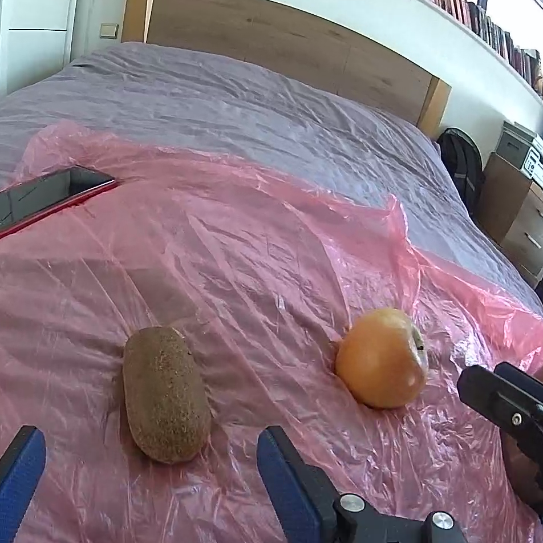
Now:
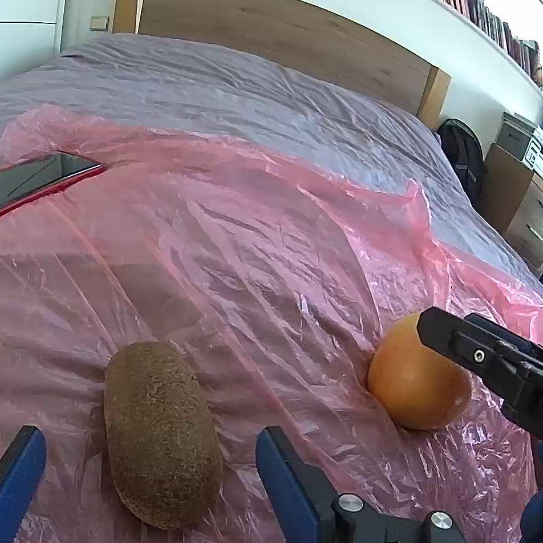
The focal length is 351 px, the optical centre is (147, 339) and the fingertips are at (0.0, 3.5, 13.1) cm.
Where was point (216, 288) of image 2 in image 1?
[209, 288]
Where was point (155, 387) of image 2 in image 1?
[161, 359]
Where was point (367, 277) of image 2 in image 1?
[340, 281]
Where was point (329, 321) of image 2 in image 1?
[302, 316]
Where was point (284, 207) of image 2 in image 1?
[271, 221]
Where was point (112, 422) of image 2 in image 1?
[128, 385]
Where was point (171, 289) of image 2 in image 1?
[174, 288]
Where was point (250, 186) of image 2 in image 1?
[242, 202]
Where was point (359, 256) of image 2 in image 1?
[334, 263]
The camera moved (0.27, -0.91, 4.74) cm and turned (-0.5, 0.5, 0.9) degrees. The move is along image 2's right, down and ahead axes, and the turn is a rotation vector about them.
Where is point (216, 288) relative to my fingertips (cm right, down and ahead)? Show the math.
In image 1: (209, 288)
Lens distortion: small
Corrected for the turn = (209, 288) rotated by (0.5, -0.5, -0.9) degrees = (205, 284)
Shift in x = 205 - 216 = -11 px
Pixels from centre = 205 - 147 = 58 px
Depth = (focal length * move right - pixels from centre * move ahead) / shift = (351 * 0.27 - 58 * 4.74) / (-11) = (94.77 - 274.92) / (-11) = -180.15 / (-11) = 16.4 cm
Right of the camera = (x - centre x) * depth / focal length = (216 - 147) * 16.4 / 351 = 3.2 cm
Down from the camera = (y - centre y) * depth / focal length = (288 - 339) * 16.4 / 351 = -2.4 cm
From the fingertips = (right, down, depth) - fingertips = (3.2, -2.4, 16.4) - (0.0, 3.5, 13.1) = (3.2, -5.9, 3.3) cm
If I closed now, would that point be between the fingertips? no
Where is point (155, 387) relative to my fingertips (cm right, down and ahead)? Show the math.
In image 1: (161, 359)
Lens distortion: small
Corrected for the turn = (161, 359) rotated by (0.5, -0.5, -0.9) degrees = (158, 356)
Shift in y = 356 - 387 = -31 px
Pixels from centre = 356 - 339 = 17 px
Depth = (focal length * move down - pixels from centre * move ahead) / shift = (351 * (-0.91) - 17 * 4.74) / (-31) = (-319.41 - 80.58) / (-31) = -399.99 / (-31) = 12.9 cm
Right of the camera = (x - centre x) * depth / focal length = (155 - 147) * 12.9 / 351 = 0.3 cm
Down from the camera = (y - centre y) * depth / focal length = (387 - 339) * 12.9 / 351 = 1.8 cm
From the fingertips = (right, down, depth) - fingertips = (0.3, 1.8, 12.9) - (0.0, 3.5, 13.1) = (0.3, -1.7, -0.2) cm
If I closed now, would that point be between the fingertips? maybe
